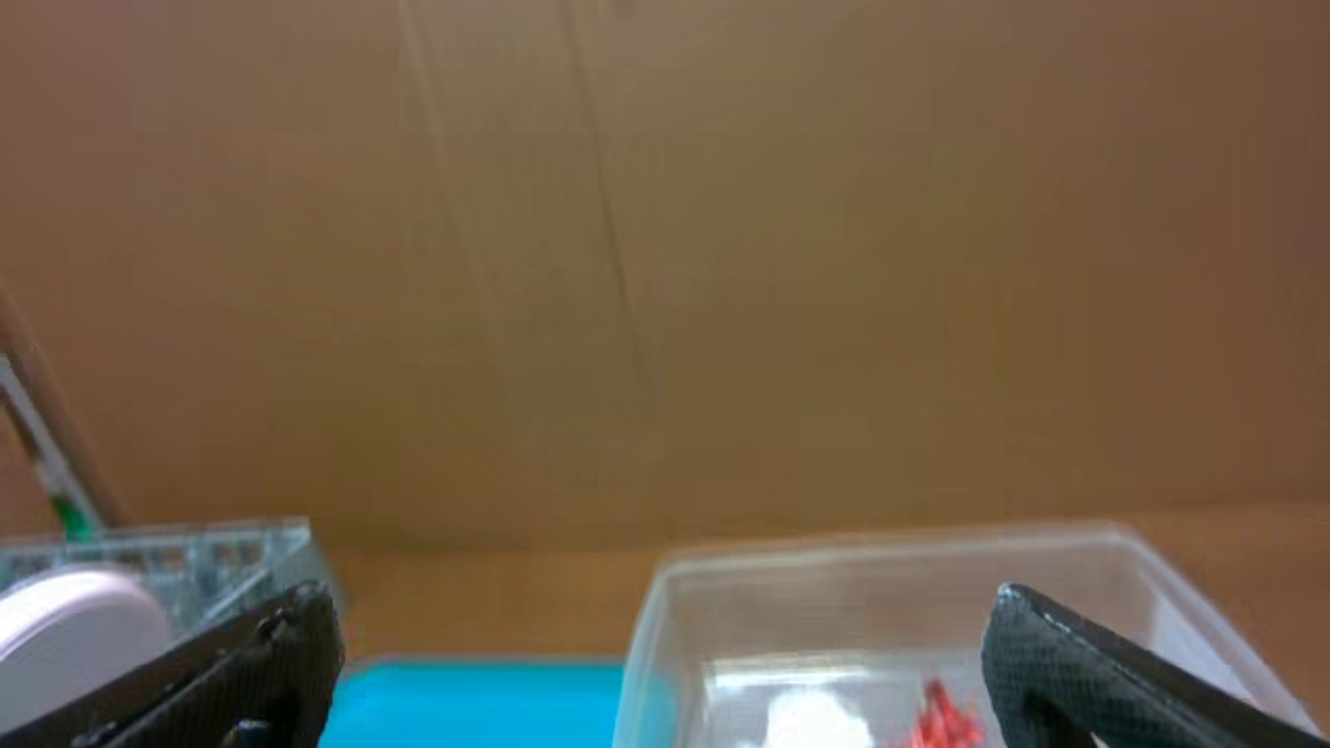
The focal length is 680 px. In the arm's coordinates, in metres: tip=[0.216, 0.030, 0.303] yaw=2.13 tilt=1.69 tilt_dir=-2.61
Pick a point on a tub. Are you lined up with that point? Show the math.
Tub: pixel (894, 603)
Going straight down, the gripper lands: below the picture
Offset right in the picture: about 0.119 m
Offset up in the picture: about 0.323 m
Picture right, in the arm's axes = (cos(yaw), sin(yaw)) = (cos(2.13), sin(2.13)) = (-0.531, 0.848)
Picture up, in the arm's axes = (-sin(yaw), cos(yaw)) = (-0.848, -0.531)
Move = offset right * picture right + offset up * picture up = 0.119 * (-0.531, 0.848) + 0.323 * (-0.848, -0.531) = (-0.337, -0.071) m
Target = tip + move = (0.216, 0.030) + (-0.337, -0.071) = (-0.121, -0.041) m
Distance to move = sqrt((-0.337)^2 + (-0.071)^2) = 0.344 m
Lined up (within 0.02 m)? 0.344 >= 0.02, so no
